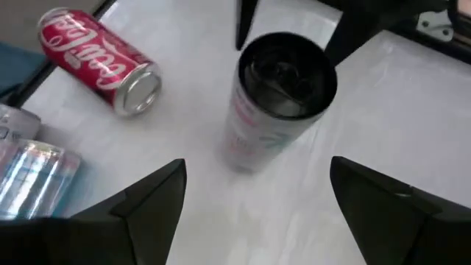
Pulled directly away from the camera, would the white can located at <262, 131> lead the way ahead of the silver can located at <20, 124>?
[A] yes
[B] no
[B] no

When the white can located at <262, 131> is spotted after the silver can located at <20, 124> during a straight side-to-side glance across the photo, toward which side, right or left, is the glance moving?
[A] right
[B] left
[A] right

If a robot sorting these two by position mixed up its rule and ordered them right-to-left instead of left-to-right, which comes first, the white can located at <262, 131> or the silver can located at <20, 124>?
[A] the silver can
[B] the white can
[B] the white can

